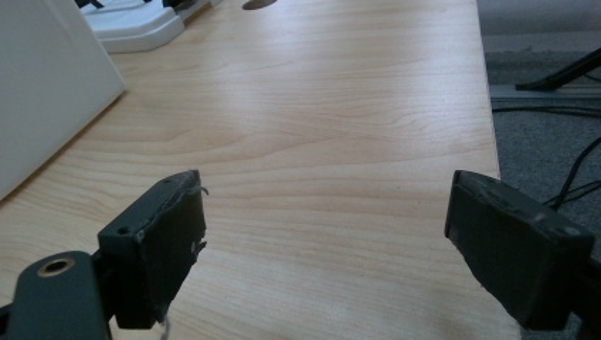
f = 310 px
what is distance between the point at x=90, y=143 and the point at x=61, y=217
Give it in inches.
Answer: 3.0 inches
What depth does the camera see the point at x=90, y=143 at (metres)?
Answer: 0.244 metres
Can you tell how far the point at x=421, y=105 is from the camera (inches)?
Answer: 7.6 inches
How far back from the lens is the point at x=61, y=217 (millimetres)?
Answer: 191 millimetres
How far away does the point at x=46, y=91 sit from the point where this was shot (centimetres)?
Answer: 22.6 centimetres
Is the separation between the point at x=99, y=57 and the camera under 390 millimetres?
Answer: yes
